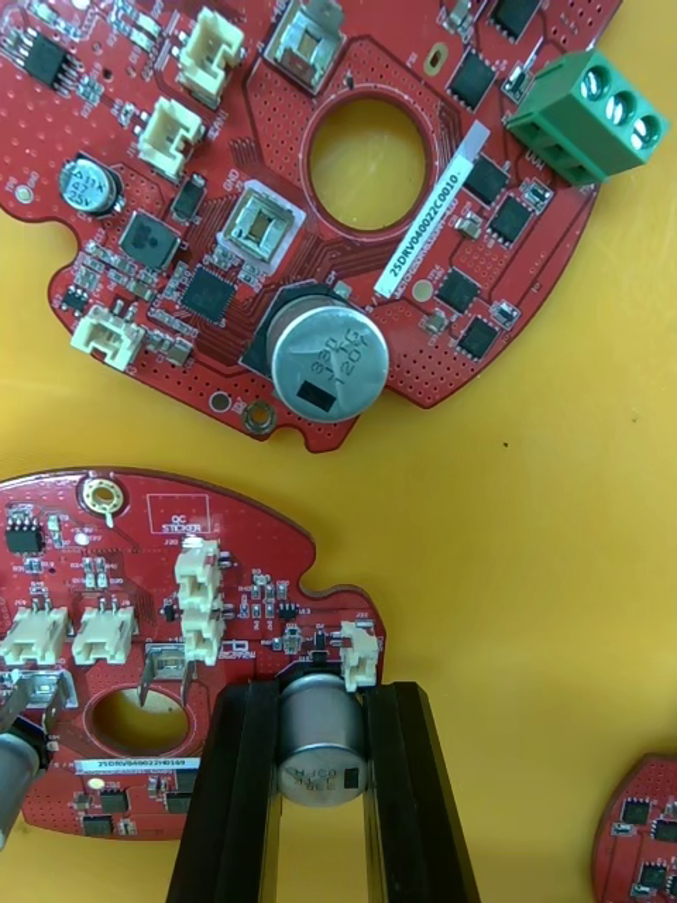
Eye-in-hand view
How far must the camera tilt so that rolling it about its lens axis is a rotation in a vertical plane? 72°
